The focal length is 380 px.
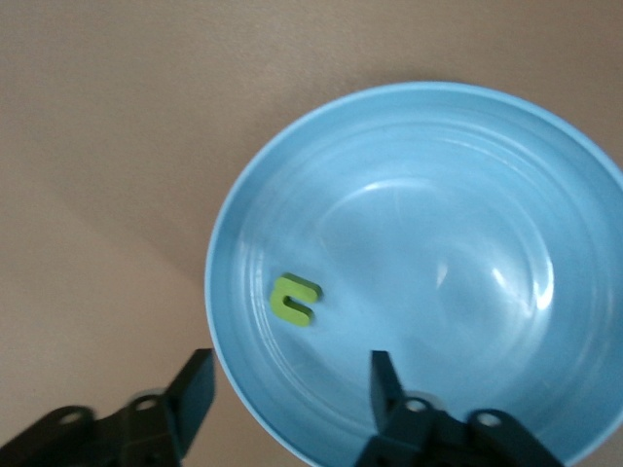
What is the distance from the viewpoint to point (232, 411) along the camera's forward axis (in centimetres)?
23.2

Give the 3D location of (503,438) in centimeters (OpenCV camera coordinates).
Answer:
(4.9, 5.2, 9.6)

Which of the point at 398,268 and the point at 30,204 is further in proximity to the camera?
the point at 30,204

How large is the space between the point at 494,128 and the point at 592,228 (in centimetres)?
5.9

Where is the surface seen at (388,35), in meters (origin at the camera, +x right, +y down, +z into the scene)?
(0.034, -0.093, 0.172)

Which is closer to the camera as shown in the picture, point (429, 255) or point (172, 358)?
point (429, 255)

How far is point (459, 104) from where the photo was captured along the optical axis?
0.505 ft

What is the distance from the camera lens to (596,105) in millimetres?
162

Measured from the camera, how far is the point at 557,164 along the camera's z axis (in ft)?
0.508

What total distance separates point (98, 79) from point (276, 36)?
102mm

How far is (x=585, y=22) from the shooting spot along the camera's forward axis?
157 mm

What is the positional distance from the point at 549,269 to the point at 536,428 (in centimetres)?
7.7

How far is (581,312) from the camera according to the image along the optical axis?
0.171 metres

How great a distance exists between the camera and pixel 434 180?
0.177m

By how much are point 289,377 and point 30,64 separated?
22.6 cm

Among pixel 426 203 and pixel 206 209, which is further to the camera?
pixel 206 209

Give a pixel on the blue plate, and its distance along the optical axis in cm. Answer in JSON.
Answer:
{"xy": [467, 156], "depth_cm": 16.9}

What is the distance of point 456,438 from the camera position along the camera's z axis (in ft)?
0.343
